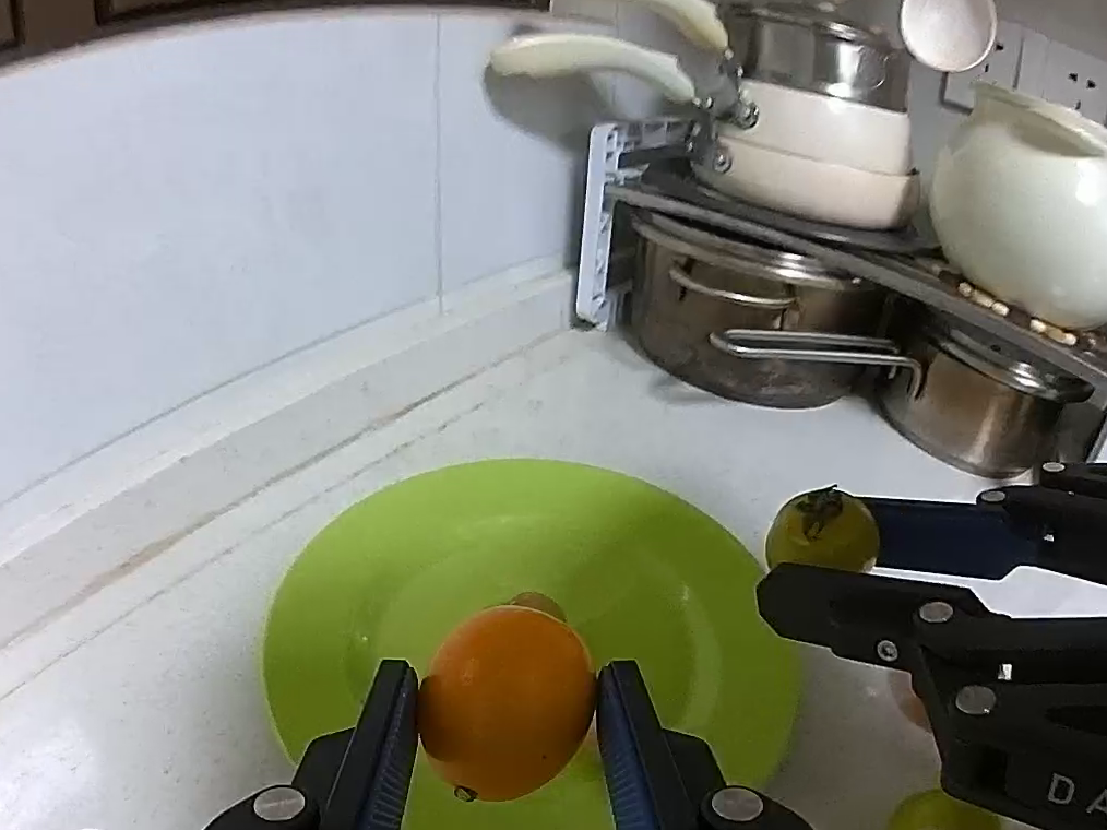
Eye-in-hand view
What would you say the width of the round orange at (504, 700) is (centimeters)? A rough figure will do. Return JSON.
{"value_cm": 4}
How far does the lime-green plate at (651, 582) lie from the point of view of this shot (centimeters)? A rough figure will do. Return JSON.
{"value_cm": 31}
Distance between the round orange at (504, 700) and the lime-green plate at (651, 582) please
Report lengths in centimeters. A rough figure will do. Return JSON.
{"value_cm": 21}
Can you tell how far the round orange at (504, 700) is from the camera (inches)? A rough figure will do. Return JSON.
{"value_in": 4}
